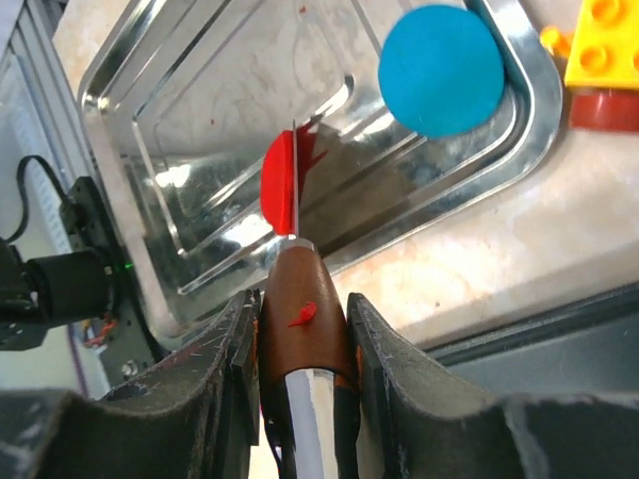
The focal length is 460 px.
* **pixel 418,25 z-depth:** 0.22 m
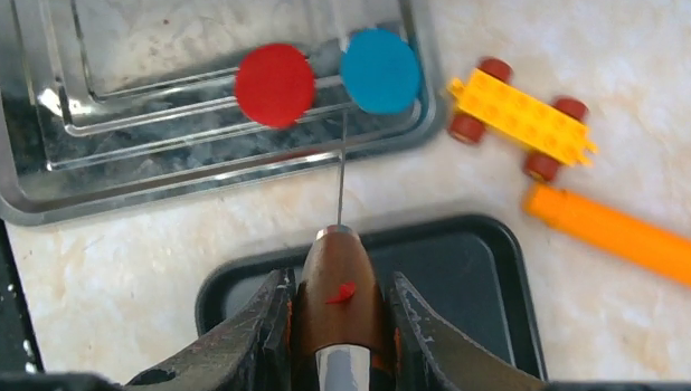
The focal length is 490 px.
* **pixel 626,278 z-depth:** 0.37 m
